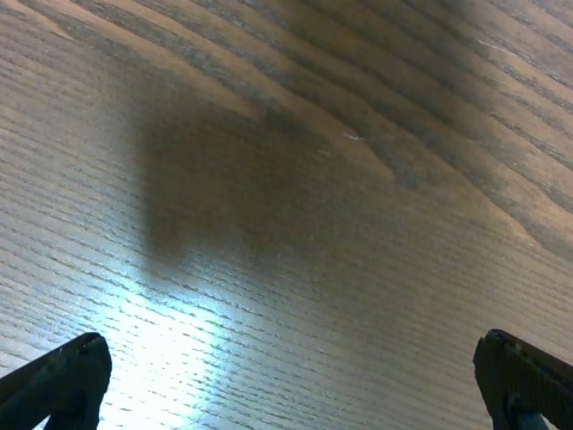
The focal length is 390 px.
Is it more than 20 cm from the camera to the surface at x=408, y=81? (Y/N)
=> N
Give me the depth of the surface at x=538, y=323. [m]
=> 0.179 m
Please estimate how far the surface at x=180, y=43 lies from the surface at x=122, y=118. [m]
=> 0.036 m
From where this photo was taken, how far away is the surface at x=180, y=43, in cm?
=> 14.7 cm
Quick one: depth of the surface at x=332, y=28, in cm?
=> 15.4 cm
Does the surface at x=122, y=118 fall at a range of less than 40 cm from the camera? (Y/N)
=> Y
